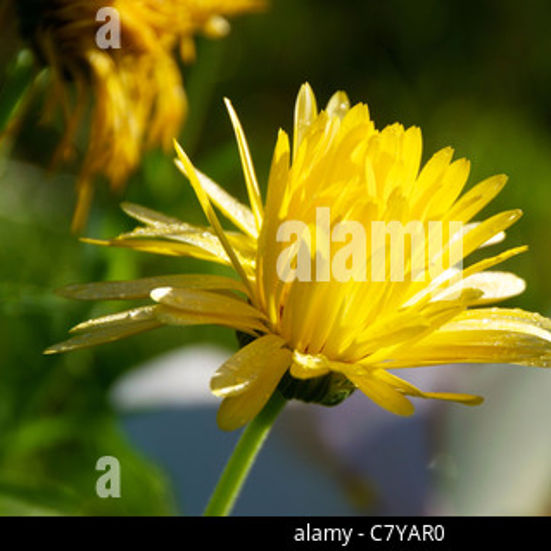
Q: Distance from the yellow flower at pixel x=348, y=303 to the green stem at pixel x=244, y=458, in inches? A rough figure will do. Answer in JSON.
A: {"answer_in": 1}
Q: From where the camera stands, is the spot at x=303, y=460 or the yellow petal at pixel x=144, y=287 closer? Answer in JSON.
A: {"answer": "yellow petal at pixel x=144, y=287"}
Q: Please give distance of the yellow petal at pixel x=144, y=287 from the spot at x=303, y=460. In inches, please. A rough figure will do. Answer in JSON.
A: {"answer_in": 4}
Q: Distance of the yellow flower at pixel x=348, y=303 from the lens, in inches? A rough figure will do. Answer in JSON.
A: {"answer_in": 8}
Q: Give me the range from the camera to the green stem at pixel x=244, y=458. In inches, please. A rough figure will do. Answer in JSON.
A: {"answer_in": 8}
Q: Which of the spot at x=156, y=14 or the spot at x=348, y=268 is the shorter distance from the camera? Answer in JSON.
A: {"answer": "spot at x=348, y=268"}
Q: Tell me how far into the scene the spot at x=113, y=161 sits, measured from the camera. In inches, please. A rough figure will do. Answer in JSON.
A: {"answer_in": 10}
